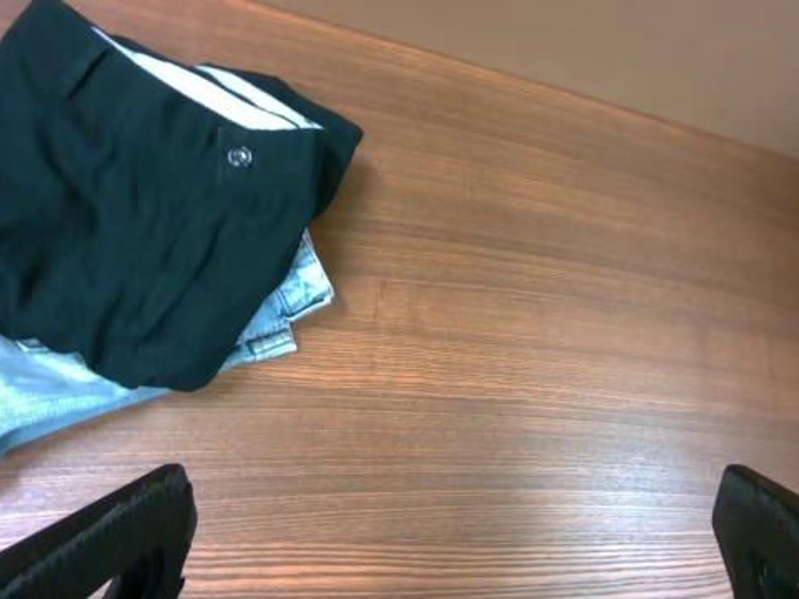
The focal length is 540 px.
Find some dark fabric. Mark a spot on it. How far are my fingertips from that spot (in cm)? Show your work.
Where the fingertips would meet: at (453, 492), depth: about 9.5 cm
Dark fabric: at (112, 242), depth: about 35.1 cm
Forward = object depth - fingertip depth = 35.1 - 9.5 = 25.6 cm
Right of the fingertips: about -22.6 cm
Down from the fingertips: about -7.2 cm
Straight-line distance = sqrt(forward^2 + right^2 + down^2) = sqrt(25.6^2 + (-22.6)^2 + (-7.2)^2) = 34.9 cm
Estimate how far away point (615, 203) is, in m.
0.628
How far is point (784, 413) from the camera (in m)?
0.621
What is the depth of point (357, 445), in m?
0.438
